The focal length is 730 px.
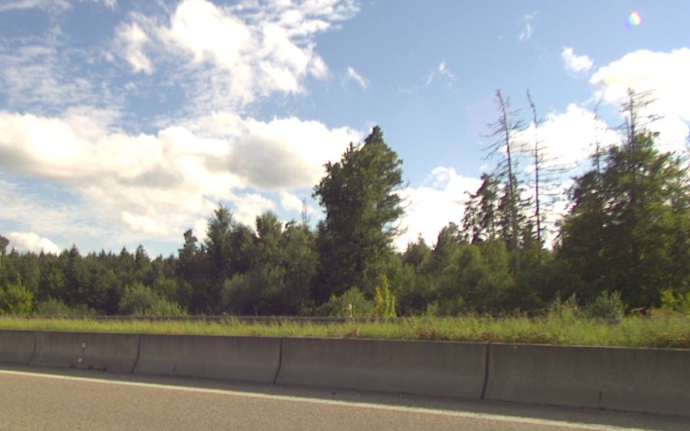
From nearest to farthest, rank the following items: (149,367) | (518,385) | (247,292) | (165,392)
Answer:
(518,385), (165,392), (149,367), (247,292)

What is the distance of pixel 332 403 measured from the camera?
10016 mm

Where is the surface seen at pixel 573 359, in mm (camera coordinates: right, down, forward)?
(2865, 1813, 9894)

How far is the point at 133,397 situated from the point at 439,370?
451 cm

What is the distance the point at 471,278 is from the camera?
2643 inches

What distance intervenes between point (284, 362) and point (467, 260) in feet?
231

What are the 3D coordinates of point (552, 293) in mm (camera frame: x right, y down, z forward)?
(16040, 6160, 61522)

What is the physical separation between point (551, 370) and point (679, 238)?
2396 inches

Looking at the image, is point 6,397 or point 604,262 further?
point 604,262

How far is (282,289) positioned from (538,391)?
6519 cm

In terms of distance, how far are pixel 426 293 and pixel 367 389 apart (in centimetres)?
5593

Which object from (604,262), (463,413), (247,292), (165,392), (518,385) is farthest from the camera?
(247,292)

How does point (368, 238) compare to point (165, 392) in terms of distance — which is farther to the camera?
point (368, 238)

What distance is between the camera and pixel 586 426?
837cm

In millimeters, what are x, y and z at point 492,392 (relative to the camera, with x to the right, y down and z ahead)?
(1953, 2345, 10207)

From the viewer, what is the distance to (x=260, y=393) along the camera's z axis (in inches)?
433

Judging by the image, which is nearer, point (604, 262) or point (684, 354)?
point (684, 354)

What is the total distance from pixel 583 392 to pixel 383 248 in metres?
69.1

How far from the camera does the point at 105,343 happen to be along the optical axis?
14460 millimetres

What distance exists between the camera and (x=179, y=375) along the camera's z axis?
1306 cm

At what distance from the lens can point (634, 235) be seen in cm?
6298

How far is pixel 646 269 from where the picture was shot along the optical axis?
6434 cm

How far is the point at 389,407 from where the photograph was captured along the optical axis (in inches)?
379
